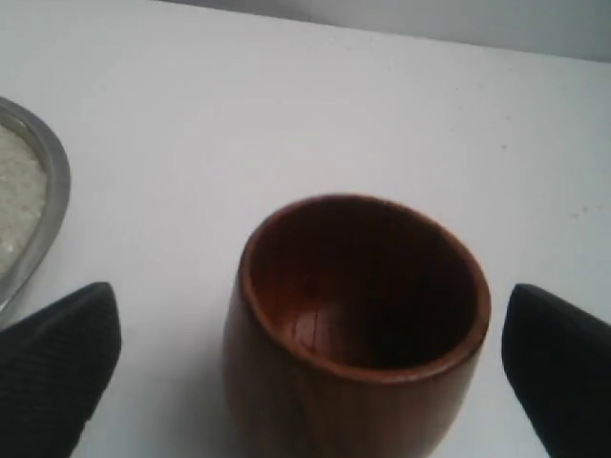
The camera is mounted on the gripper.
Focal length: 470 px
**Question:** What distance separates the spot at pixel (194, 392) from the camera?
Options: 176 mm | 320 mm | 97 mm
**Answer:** 176 mm

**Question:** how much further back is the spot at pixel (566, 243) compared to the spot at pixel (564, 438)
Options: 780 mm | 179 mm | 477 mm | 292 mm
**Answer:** 179 mm

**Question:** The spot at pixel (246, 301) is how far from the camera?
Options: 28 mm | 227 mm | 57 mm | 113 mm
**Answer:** 113 mm

